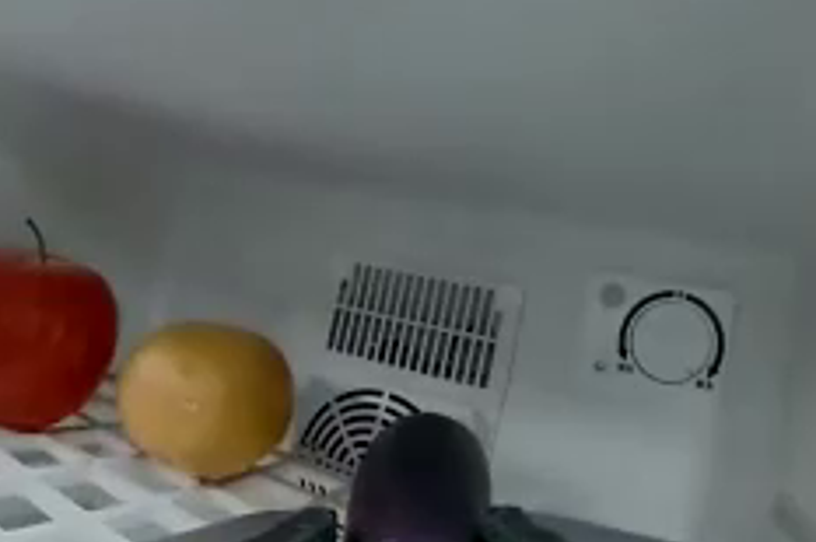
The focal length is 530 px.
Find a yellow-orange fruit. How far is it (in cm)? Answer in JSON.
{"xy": [204, 393], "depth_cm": 16.9}
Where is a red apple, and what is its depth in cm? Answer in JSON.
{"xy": [19, 340], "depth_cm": 16.7}
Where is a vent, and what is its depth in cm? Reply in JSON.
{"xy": [418, 319], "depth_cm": 25.5}
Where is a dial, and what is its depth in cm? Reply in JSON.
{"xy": [674, 340], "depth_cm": 21.0}
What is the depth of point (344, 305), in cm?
27.1
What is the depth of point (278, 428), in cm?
19.0
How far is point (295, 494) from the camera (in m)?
0.201
